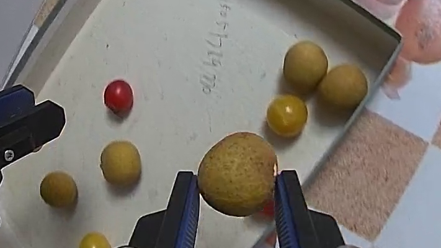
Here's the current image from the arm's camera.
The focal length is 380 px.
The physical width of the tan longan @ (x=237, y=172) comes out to 1 in.
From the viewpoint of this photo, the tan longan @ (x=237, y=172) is 4 in away.
